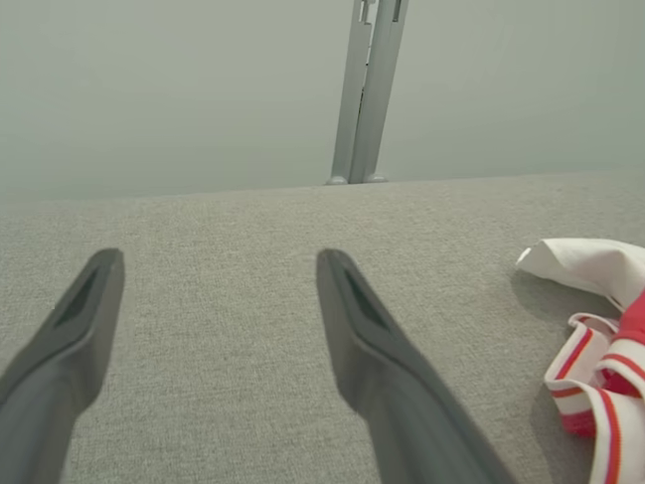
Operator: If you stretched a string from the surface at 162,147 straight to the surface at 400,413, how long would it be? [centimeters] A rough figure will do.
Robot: 65 centimeters
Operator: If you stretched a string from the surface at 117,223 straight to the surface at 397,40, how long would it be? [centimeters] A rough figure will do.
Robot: 51 centimeters
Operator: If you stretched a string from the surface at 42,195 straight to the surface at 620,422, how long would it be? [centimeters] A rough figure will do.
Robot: 68 centimeters
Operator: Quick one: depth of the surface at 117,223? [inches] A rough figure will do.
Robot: 14 inches
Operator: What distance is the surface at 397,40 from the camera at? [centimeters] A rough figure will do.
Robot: 70 centimeters
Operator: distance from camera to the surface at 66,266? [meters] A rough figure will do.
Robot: 0.29 meters
